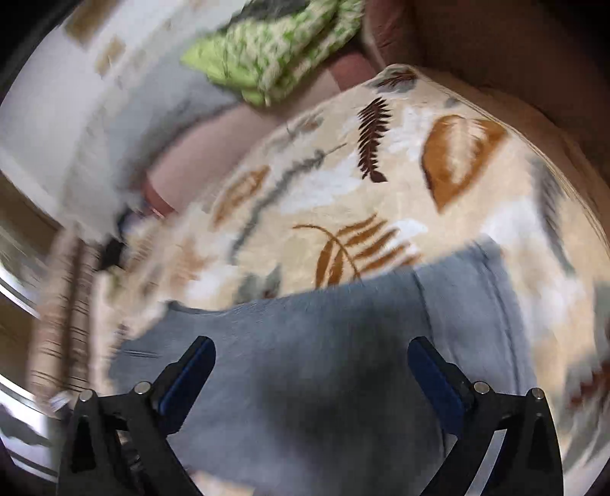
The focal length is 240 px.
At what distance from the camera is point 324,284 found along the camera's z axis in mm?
217

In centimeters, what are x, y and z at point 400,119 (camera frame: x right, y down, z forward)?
(13.8, -22.4, 28.2)

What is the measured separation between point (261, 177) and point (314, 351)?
1.119ft

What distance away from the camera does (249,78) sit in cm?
36.6

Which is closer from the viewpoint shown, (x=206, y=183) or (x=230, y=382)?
(x=230, y=382)

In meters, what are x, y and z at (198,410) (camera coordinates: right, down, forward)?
(-0.128, 0.164, 0.213)

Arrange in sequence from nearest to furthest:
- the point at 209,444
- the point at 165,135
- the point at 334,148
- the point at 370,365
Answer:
the point at 370,365 < the point at 209,444 < the point at 334,148 < the point at 165,135

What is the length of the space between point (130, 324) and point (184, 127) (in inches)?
21.42

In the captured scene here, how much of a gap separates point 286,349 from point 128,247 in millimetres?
923

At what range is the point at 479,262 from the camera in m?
0.150

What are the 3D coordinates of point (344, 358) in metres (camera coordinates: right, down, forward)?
(0.027, 0.069, 0.173)

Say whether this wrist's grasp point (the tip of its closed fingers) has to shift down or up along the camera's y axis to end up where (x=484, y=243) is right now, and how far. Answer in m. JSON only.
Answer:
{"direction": "up", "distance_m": 0.057}

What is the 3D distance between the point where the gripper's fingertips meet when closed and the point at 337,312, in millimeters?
70

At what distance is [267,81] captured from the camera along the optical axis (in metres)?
0.369

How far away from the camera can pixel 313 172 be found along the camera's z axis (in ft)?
1.051

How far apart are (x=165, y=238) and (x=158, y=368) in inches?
16.29

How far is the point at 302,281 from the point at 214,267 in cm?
18.7

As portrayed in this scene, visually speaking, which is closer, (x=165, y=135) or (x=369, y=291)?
(x=369, y=291)

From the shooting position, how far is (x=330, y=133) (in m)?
0.359

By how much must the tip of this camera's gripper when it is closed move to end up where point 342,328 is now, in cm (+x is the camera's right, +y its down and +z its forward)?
(2.6, 1.2, 5.7)

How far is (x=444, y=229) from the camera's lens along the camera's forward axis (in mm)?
185

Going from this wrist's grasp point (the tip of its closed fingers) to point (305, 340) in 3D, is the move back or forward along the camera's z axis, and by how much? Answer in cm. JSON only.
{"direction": "forward", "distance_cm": 6.8}

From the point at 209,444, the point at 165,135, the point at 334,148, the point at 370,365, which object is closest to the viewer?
the point at 370,365

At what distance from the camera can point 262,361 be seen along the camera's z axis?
0.207 meters

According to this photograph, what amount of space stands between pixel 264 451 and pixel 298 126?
1.849 feet

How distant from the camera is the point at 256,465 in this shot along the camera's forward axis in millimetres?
154

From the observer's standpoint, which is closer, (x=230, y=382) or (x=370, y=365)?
(x=370, y=365)
